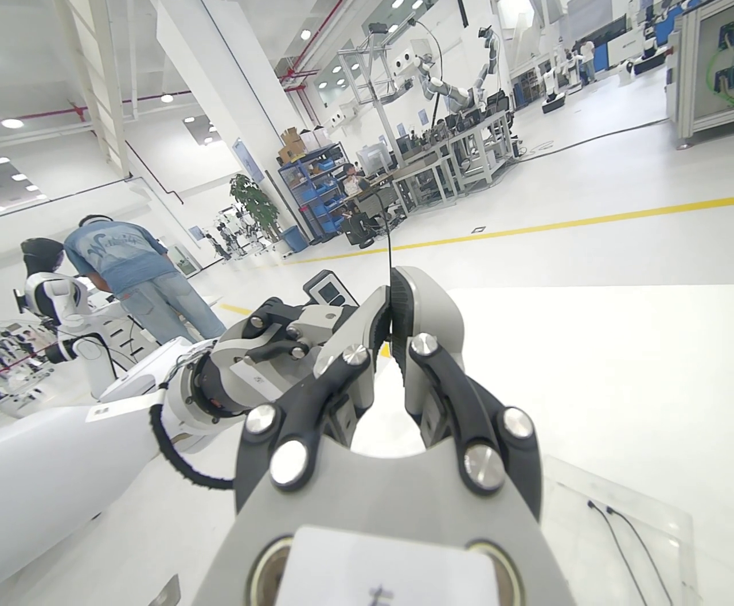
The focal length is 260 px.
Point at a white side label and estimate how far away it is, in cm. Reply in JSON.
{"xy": [332, 567], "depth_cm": 4.3}
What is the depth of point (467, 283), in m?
1.881
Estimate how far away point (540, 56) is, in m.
4.484
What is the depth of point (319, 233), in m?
5.152
